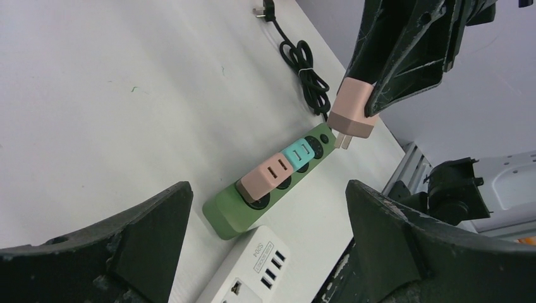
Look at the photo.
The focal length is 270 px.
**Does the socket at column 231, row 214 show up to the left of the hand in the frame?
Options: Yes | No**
Yes

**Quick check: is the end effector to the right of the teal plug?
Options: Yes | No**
No

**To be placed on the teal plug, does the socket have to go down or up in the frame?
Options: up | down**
up

